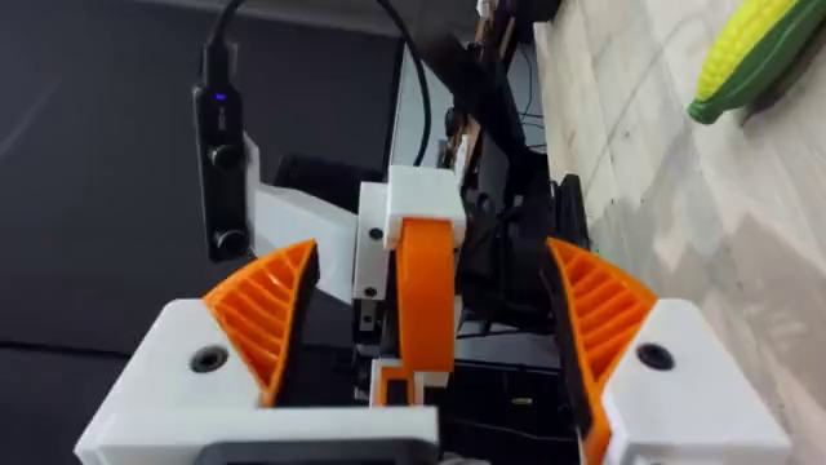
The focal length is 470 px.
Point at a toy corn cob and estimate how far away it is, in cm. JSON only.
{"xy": [767, 31], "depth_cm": 20.7}
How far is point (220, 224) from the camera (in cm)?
33.6
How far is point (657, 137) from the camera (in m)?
0.335
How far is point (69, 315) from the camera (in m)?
2.348
